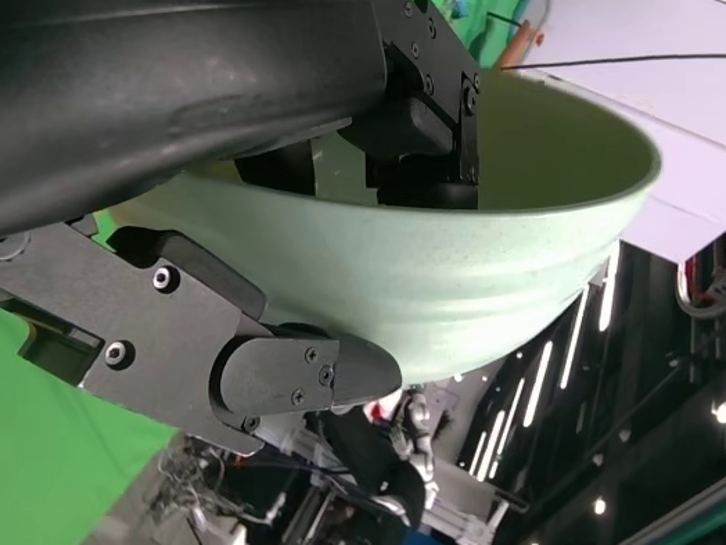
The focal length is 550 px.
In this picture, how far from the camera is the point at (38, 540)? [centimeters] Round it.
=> 59
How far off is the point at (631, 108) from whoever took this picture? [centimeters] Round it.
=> 185
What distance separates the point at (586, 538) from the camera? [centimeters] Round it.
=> 494
